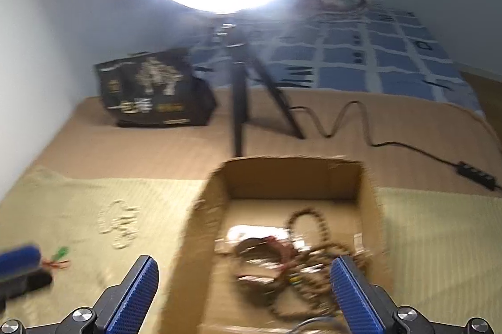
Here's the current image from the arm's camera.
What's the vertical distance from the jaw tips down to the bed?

roughly 13.9 cm

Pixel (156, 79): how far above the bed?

roughly 9.6 cm

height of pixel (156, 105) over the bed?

roughly 4.9 cm

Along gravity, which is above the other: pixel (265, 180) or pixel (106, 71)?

pixel (106, 71)

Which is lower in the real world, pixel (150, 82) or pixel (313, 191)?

pixel (313, 191)

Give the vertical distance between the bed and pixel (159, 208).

roughly 0.0 cm

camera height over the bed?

roughly 25.6 cm

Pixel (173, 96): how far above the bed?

roughly 6.4 cm

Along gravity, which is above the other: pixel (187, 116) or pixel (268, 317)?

pixel (187, 116)

